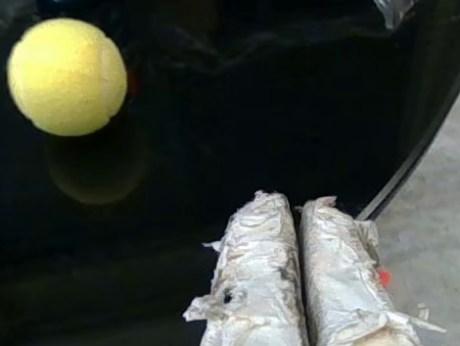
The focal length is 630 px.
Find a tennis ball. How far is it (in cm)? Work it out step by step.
Location: (66, 65)
Edge pixels: (24, 34), (109, 119)
Apparent size = sqrt((109 - 24)^2 + (119 - 34)^2) = 120 px
Actual size: about 6.4 cm
Distance from the camera = focal length * actual size / apparent size = 630 * 6.4 / 120 = 33.6 cm
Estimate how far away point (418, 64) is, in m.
0.403
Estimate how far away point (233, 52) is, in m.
0.420
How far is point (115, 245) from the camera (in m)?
0.341
